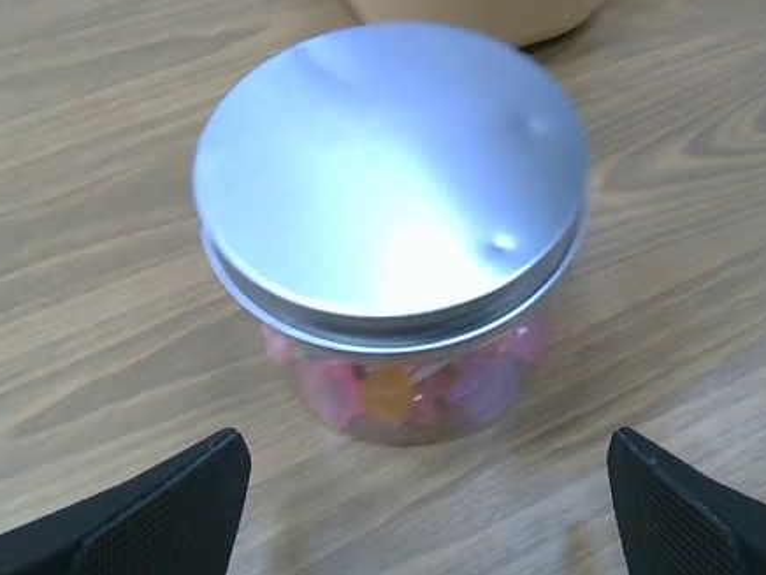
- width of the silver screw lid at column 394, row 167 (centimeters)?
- Maybe 7.9 cm.
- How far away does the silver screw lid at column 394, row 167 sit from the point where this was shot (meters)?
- Close to 0.141 m.
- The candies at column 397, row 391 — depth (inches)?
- About 6.4 in.
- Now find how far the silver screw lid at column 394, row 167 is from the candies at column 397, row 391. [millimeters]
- Around 52 mm, point to point.
